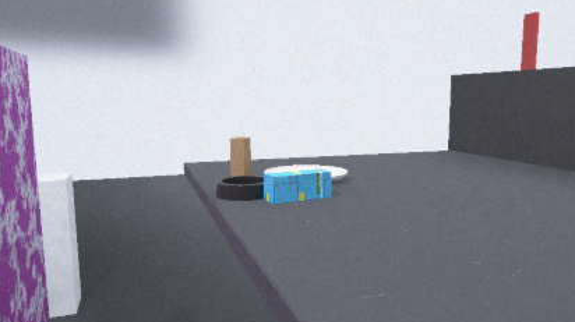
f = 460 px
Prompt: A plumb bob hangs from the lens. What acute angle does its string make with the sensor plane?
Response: 8 deg.

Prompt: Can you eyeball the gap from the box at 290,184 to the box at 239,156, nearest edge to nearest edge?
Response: 150 millimeters.

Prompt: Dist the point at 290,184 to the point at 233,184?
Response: 93 millimeters.

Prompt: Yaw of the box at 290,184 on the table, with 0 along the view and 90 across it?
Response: 64 deg.

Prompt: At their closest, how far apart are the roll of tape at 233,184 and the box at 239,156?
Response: 53 millimeters.

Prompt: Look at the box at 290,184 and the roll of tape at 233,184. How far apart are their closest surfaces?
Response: 9 millimeters.

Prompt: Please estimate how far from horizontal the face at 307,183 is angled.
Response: 90 deg.

